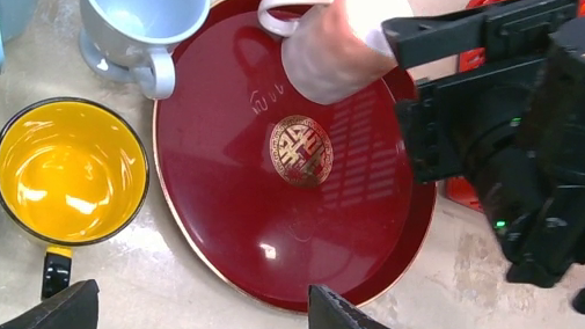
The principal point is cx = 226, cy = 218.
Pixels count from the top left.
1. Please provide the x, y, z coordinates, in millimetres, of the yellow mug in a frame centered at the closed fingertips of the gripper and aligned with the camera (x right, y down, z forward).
(-102, -59, 170)
